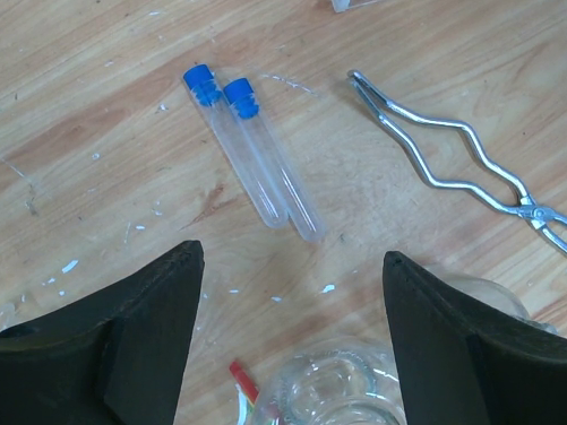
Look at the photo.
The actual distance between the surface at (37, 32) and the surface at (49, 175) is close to 6.9 centimetres.
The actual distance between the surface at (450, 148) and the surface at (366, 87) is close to 5.5 centimetres.
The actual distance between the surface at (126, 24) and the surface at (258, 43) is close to 6.4 centimetres.
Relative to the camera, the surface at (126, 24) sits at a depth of 21.2 centimetres.
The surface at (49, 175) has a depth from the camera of 21.2 centimetres.
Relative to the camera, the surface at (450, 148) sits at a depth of 22.1 centimetres.
